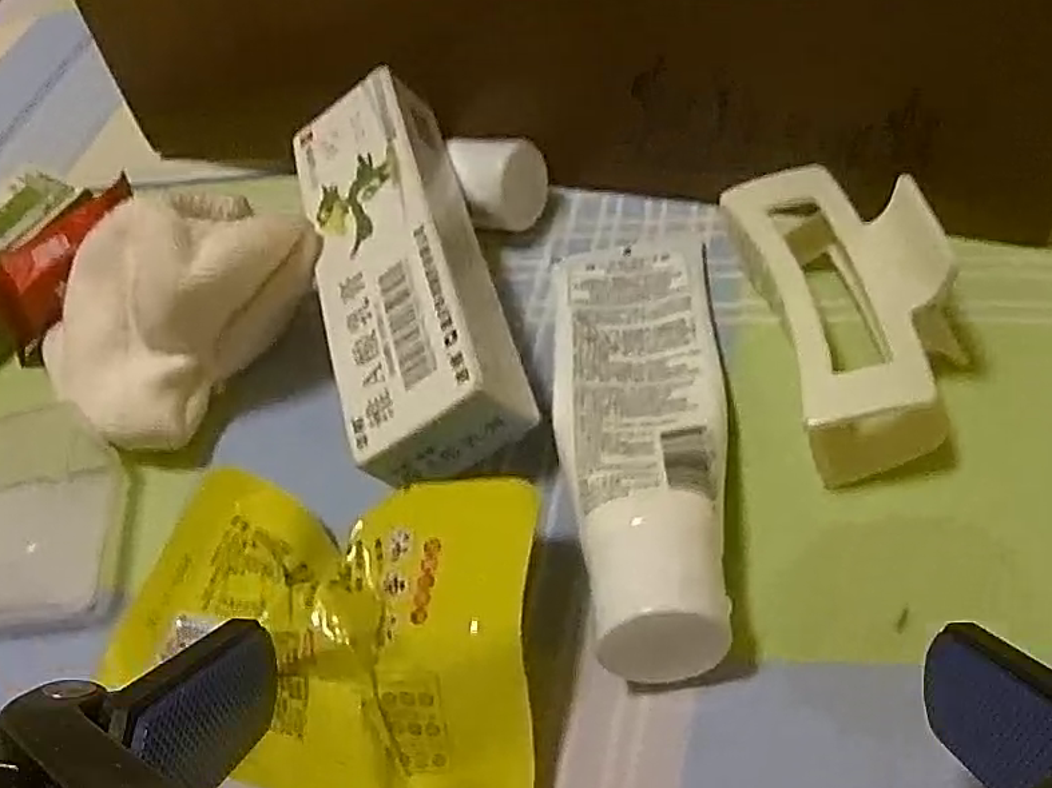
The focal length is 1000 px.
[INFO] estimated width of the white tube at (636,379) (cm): 4
